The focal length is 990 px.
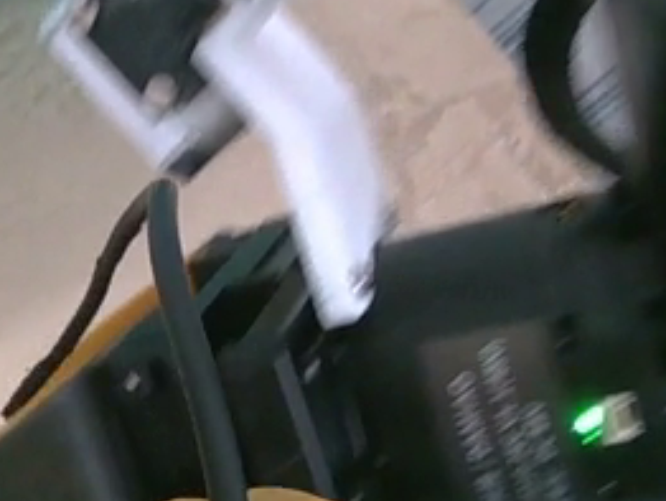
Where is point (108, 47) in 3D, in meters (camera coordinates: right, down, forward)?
(-0.038, -0.035, 0.165)

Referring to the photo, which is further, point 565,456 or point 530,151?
point 530,151

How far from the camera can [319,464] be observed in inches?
6.01

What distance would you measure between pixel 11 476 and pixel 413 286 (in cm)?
7.4

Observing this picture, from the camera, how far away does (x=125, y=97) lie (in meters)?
0.167

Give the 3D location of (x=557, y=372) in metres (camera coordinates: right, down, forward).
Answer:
(0.035, 0.019, 0.163)

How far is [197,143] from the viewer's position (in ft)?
0.553

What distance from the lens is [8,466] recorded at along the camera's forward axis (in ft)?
0.522

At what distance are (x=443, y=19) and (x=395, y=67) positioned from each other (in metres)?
0.071

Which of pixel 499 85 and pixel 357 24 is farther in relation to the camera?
pixel 499 85

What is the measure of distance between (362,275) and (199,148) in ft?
0.117

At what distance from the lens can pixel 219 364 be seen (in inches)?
5.96

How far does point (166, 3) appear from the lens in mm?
160

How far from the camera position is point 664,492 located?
0.543 feet

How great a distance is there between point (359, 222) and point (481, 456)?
0.145ft

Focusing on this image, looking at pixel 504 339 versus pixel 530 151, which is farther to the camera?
pixel 530 151

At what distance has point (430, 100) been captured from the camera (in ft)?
1.907
